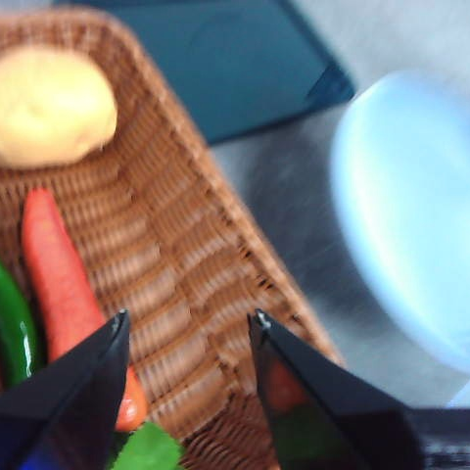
Compute the distance from the fingertips to the light blue plate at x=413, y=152. Use meters. Leave out the unit. Answer: 0.341
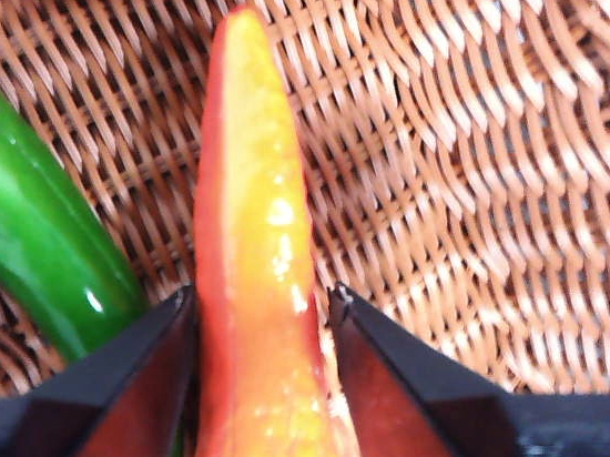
Compute the distance from the fingertips to the brown wicker basket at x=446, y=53. Use meters. Leave out the unit. Answer: 0.085
